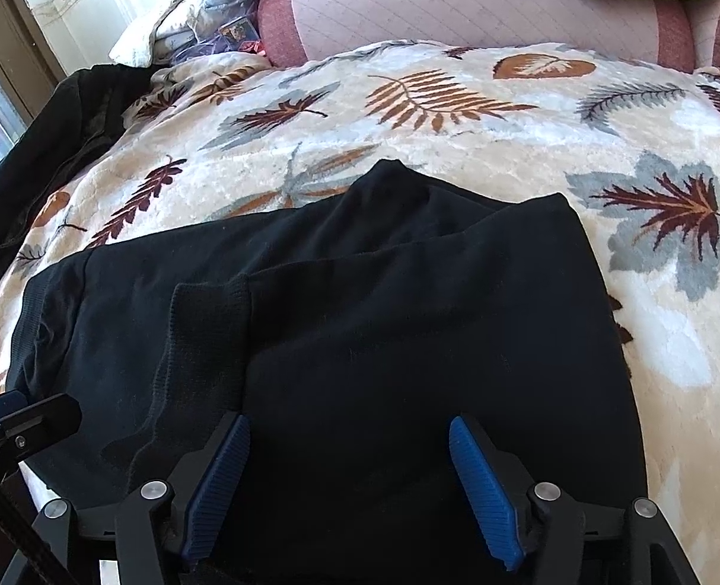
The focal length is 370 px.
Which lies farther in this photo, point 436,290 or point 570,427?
point 436,290

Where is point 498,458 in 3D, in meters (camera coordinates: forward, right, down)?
(0.084, 0.037, 0.043)

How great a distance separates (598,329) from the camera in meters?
0.12

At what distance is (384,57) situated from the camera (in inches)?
16.92

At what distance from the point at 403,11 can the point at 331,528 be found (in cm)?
64.8

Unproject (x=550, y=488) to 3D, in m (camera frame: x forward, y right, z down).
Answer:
(0.068, 0.045, 0.045)

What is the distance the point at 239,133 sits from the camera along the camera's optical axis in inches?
14.04

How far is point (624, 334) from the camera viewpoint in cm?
13.4

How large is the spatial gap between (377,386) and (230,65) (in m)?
0.67

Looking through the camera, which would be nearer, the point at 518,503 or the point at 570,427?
the point at 518,503

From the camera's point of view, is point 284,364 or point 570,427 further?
point 284,364

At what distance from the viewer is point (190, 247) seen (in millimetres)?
199

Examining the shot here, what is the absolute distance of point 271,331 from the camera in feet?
0.48

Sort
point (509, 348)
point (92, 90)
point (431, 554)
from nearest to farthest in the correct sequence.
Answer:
point (431, 554) < point (509, 348) < point (92, 90)

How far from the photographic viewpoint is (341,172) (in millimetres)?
258

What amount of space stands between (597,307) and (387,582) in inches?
5.03

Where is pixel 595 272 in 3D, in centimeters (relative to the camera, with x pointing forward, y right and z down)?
(13.3, 10.1, -1.0)

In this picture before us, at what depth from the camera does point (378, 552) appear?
95 mm

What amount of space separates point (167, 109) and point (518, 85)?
56.4 centimetres

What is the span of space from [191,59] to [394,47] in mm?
425

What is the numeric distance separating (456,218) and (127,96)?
80.4 centimetres

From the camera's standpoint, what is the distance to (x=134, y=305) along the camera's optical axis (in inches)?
7.16

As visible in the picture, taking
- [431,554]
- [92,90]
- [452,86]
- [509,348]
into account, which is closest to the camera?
[431,554]
